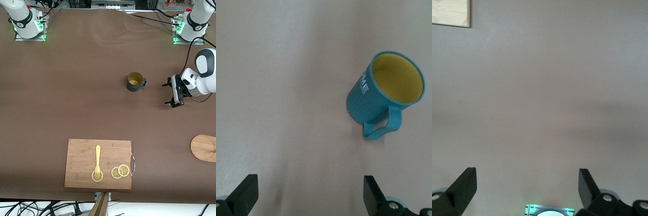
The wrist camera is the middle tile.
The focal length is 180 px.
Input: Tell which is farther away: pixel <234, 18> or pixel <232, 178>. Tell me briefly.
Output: That would be pixel <234, 18>.
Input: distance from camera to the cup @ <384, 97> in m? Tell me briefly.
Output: Close to 0.22 m.
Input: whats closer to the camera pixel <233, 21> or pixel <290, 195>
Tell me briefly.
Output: Should be pixel <290, 195>.
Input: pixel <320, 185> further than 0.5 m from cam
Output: No.
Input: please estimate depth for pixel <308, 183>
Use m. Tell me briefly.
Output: I'd estimate 0.24 m.
